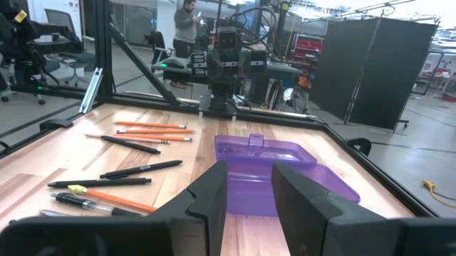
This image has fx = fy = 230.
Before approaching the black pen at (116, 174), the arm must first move 200mm to the left and 149mm down.
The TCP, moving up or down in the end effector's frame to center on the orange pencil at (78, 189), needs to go 143mm down.
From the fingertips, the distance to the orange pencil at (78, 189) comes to 329mm.
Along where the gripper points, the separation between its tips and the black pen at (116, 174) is 238mm.
